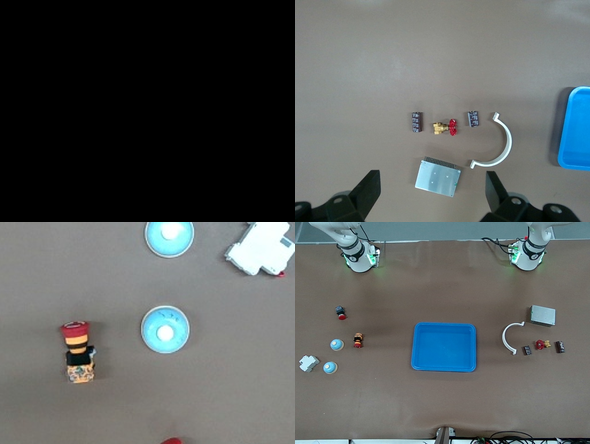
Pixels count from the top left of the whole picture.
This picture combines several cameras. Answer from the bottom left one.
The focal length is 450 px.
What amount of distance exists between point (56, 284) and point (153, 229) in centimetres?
15.0

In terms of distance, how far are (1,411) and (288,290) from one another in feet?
1.403

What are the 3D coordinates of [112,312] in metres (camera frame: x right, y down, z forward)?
(-0.047, -0.029, 0.602)

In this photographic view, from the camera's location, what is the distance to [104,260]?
1.938 ft

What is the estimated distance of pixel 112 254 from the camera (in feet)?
1.933

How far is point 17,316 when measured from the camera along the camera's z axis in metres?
0.606

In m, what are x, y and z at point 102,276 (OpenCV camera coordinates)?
(-0.061, -0.076, 0.595)

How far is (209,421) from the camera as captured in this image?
626 mm

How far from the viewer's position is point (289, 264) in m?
0.587

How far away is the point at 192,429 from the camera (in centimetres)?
62.8

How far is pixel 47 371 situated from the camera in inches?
24.32

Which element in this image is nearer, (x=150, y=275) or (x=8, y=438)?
(x=150, y=275)

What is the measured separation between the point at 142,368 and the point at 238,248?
0.670 feet

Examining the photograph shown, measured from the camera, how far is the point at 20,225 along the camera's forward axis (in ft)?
1.917

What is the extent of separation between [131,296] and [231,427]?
0.227 m

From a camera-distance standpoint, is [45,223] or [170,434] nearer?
[45,223]

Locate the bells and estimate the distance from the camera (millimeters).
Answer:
(164, 329), 574 millimeters
